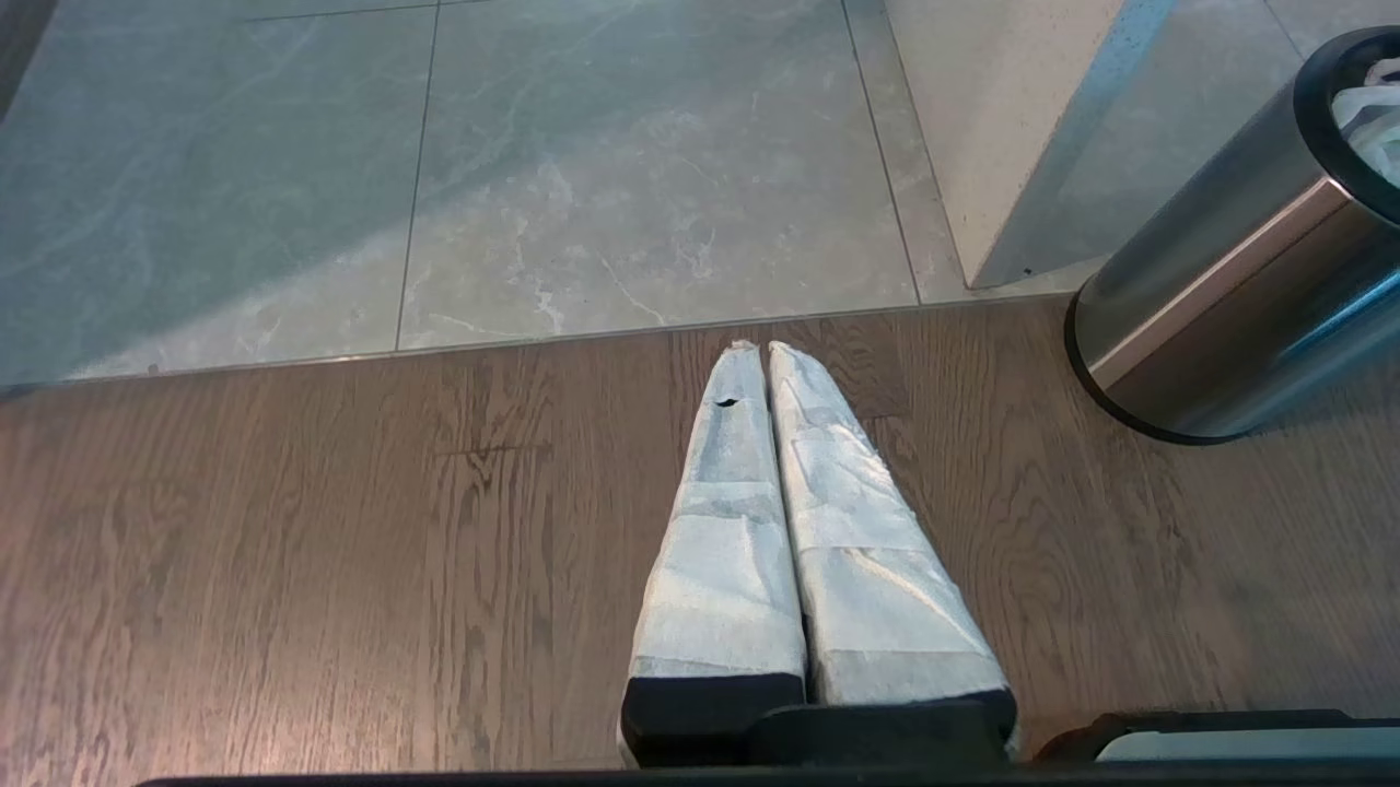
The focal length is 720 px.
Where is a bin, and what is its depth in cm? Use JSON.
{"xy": [1241, 302], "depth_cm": 58.2}
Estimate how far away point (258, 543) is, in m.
0.725
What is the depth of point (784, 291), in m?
0.837
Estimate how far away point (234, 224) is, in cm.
90.1
